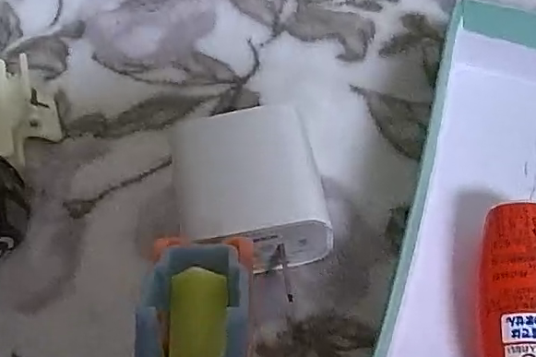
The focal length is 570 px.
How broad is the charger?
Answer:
About 4 centimetres
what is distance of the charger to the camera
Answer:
About 16 centimetres
